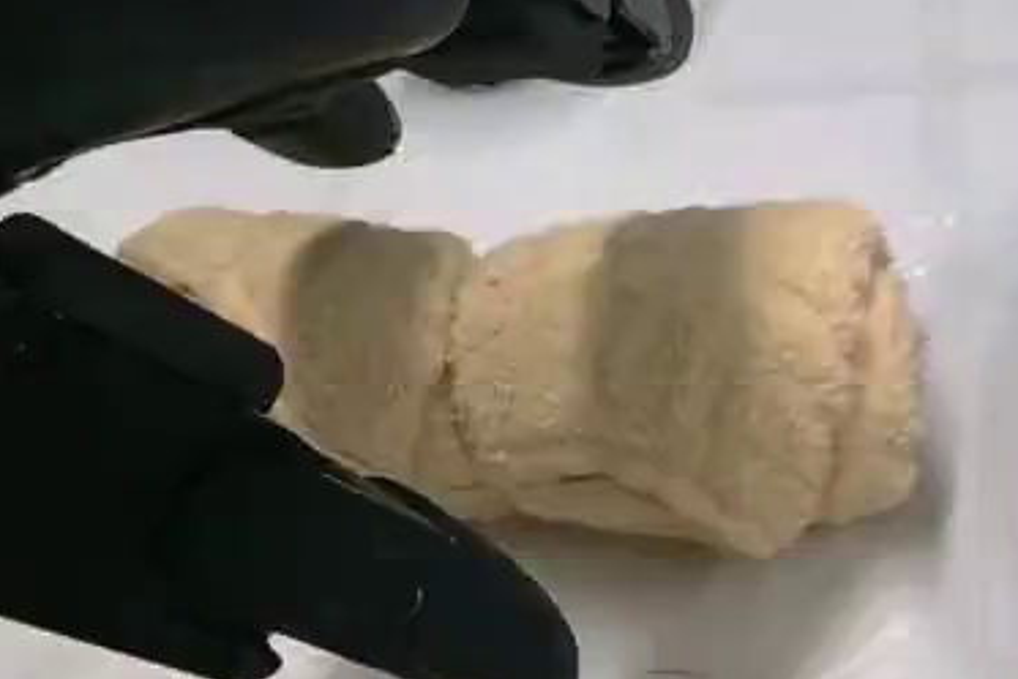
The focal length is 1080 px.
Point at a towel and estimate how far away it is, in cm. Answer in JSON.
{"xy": [615, 364], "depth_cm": 17.7}
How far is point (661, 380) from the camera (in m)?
0.173
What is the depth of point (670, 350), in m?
0.173
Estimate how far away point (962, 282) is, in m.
0.239
